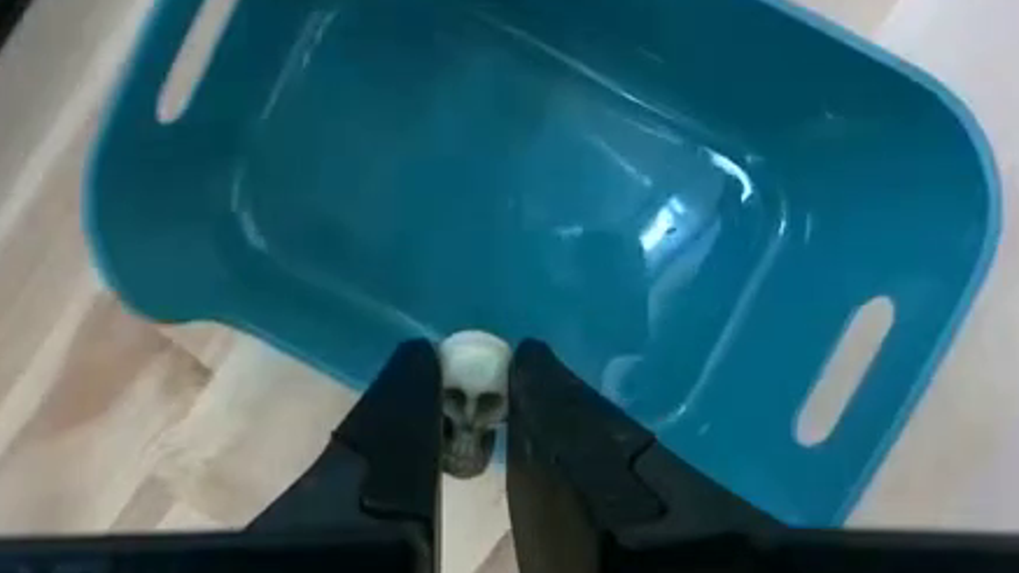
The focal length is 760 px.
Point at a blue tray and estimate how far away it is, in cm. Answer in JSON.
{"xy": [523, 136], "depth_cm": 19.0}
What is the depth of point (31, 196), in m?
0.201
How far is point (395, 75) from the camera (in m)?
0.190
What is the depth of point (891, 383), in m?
0.138
